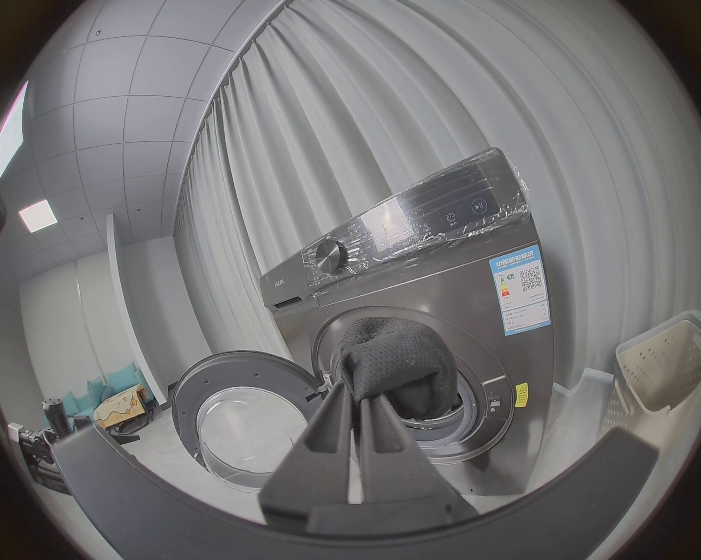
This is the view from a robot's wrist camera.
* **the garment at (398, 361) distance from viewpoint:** 73 millimeters.
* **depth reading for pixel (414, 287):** 273 millimeters.
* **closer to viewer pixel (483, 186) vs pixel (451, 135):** Pixel (483, 186).
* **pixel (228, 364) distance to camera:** 379 millimeters.
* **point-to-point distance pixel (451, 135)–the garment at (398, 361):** 731 millimeters.
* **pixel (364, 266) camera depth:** 301 millimeters.
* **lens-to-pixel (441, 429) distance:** 363 millimeters.
